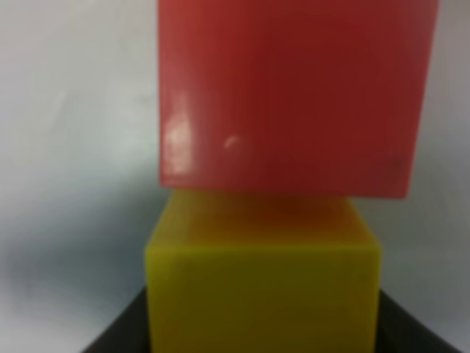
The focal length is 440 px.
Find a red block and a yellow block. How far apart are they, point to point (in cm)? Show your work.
Red block: pixel (289, 95), depth ≈ 6.9 cm
Yellow block: pixel (257, 273), depth ≈ 7.9 cm
Gap across the image ≈ 3.0 cm
Depth gap = 7.9 − 6.9 = 1.0 cm
Straight-line distance = √(gap across the image² + depth gap²) = √(3.0² + 1.0²) = 3.2 cm
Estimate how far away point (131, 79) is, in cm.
11.1
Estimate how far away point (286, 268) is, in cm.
7.9
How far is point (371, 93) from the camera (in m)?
0.07
